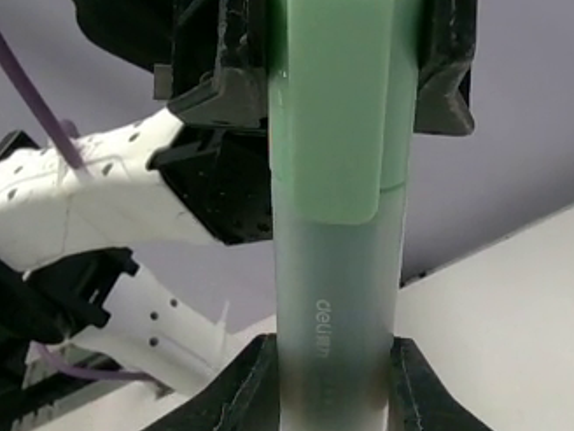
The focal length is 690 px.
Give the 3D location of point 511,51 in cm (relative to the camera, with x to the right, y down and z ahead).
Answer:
(23.7, -17.2, 71.4)

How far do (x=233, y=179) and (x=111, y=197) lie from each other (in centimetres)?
9.3

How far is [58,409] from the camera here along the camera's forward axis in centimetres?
103.1

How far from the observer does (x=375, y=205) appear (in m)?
0.116

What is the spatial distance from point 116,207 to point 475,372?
459 millimetres

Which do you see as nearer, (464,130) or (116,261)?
(464,130)

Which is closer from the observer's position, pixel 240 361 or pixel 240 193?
pixel 240 361

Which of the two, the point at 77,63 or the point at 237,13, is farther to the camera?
the point at 77,63

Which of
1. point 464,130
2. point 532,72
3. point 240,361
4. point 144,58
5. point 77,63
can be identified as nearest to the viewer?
point 240,361

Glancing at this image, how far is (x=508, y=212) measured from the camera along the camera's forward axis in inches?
32.79

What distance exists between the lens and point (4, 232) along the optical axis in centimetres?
42.4

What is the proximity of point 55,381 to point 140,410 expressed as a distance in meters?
0.237

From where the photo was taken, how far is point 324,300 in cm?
12.5

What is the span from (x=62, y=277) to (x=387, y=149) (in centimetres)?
39.6

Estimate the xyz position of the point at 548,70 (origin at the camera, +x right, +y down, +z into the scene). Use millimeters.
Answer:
(283, -157, 729)

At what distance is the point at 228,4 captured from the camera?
10.0cm

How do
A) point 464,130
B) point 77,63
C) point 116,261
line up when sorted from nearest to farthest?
1. point 464,130
2. point 116,261
3. point 77,63

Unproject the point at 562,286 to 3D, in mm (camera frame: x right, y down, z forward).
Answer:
(296, 76, 708)

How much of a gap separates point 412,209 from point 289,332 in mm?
708

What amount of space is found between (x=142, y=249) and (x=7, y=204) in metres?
0.431

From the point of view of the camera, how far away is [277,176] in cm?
12.0

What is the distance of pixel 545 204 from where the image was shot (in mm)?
829

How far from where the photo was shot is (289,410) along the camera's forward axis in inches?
5.53
